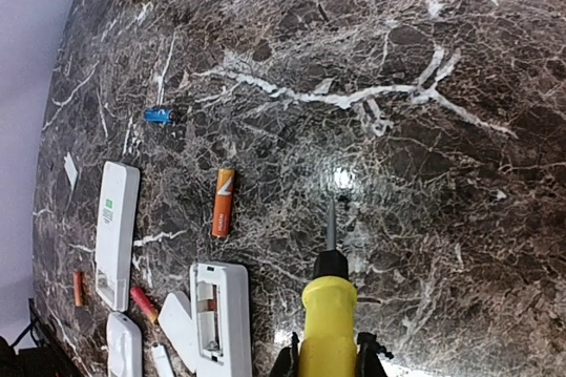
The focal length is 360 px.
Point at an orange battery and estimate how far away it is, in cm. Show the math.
Location: (225, 179)
Endpoints: (220, 237), (226, 169)
Size in the image = √((226 - 220)² + (237 - 169)²) = 68 px
Actual size ≈ 4.3 cm
Depth = focal length · actual size / size in the image = 360 · 4.3 / 68 = 22.8 cm
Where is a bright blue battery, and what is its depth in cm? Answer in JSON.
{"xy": [154, 116], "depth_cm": 27.1}
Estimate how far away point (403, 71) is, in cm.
17.0
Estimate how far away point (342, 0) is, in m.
0.194
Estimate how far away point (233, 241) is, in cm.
22.1
